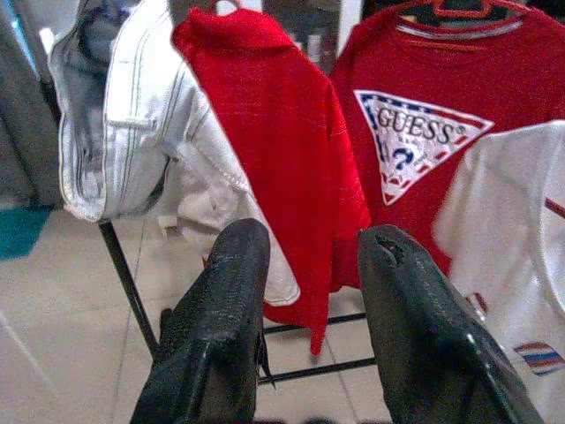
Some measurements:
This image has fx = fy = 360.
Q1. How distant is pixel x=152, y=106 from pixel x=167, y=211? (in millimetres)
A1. 222 millimeters

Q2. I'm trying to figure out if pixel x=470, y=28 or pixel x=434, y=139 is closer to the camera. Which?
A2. pixel x=470, y=28

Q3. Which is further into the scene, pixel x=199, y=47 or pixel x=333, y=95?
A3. pixel x=199, y=47

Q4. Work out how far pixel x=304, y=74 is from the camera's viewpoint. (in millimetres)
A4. 463 millimeters

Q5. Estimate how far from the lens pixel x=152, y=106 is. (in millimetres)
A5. 429 millimeters

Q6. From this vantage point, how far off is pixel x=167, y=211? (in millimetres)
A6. 609 millimeters

